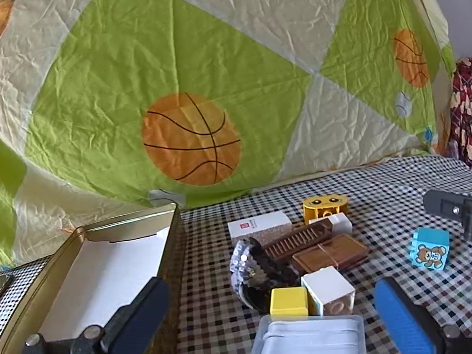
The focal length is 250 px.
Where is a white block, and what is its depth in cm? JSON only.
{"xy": [328, 289], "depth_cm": 18.8}
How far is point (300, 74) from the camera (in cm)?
39.4
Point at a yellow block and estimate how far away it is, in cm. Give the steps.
Pixel: (288, 300)
Endpoints: (270, 301), (307, 301)
Apparent span = 307 − 270 = 37 px
Physical span ≈ 2.9 cm
Depth = focal length × physical span / apparent span = 250 × 2.9 / 37 = 19.6 cm
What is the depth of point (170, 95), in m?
0.327
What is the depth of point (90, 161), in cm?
31.4
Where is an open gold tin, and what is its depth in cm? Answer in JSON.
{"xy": [89, 283], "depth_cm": 25.7}
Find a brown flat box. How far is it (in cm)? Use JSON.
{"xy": [331, 253], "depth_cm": 25.2}
